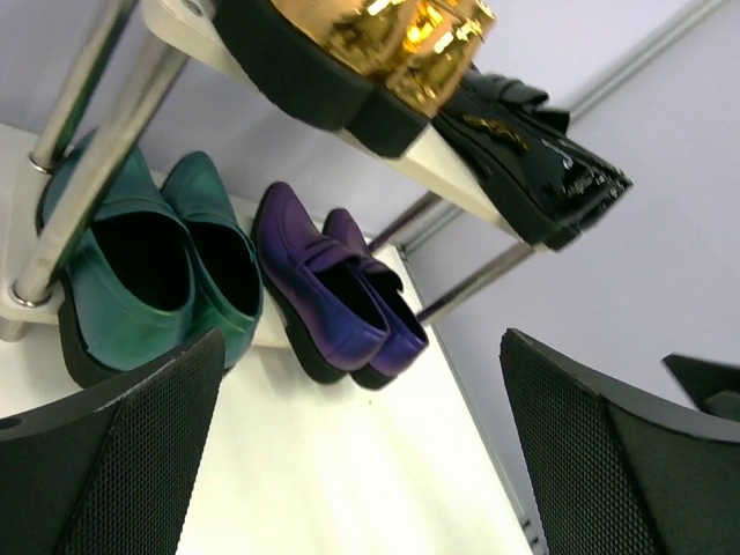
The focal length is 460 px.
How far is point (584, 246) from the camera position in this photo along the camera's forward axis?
88.1 cm

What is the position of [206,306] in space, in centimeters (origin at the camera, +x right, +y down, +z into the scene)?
(-14.4, 2.3, 39.5)

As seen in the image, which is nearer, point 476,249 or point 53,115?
point 53,115

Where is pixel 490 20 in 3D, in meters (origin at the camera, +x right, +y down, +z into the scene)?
(0.074, -0.160, 0.277)

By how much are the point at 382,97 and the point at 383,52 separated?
25 mm

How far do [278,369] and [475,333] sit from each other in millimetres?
537

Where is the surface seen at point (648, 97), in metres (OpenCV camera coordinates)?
(0.522, -0.344, 0.846)

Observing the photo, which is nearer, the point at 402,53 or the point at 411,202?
the point at 402,53

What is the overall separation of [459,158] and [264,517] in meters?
0.429

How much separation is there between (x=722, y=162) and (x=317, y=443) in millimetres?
798

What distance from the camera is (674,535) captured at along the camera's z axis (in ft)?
0.228

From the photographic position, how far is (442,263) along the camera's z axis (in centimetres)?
108.3

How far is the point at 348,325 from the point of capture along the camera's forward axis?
522 mm

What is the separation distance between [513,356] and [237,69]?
21.9 centimetres

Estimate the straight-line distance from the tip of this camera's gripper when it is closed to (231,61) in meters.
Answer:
0.187

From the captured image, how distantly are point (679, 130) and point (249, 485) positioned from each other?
0.902 metres

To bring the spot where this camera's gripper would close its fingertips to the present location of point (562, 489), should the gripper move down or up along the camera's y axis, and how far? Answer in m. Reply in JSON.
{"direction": "down", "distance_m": 0.030}

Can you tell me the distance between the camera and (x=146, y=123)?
278 mm

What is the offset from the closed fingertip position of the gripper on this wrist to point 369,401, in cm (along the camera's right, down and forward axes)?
(0.1, 16.8, 54.6)

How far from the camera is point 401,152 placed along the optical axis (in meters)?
0.313

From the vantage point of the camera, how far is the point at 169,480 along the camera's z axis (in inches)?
4.19

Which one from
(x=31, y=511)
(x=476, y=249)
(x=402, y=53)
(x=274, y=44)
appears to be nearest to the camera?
(x=31, y=511)

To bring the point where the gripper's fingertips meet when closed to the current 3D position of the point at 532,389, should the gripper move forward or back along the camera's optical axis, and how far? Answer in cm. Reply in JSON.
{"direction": "back", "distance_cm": 2.8}

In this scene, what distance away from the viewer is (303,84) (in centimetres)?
24.3

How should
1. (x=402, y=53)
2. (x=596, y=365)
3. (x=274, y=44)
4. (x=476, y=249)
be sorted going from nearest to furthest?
(x=274, y=44) → (x=402, y=53) → (x=596, y=365) → (x=476, y=249)

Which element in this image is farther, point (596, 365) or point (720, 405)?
point (596, 365)

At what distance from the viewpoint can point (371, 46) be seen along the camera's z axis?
257mm
